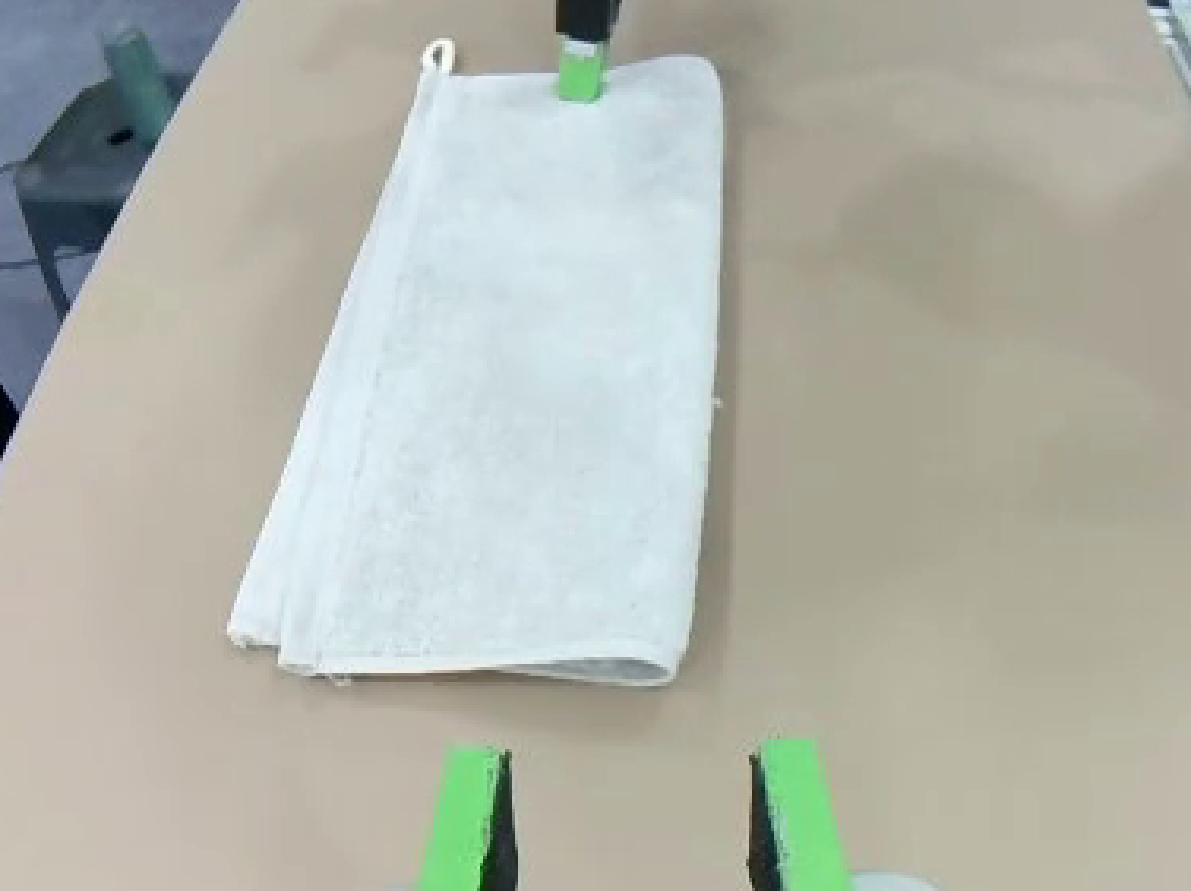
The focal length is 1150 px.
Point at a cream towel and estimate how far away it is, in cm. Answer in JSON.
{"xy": [525, 333], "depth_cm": 50.3}
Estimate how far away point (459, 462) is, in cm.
46.5
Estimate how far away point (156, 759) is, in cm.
39.8
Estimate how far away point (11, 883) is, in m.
0.370
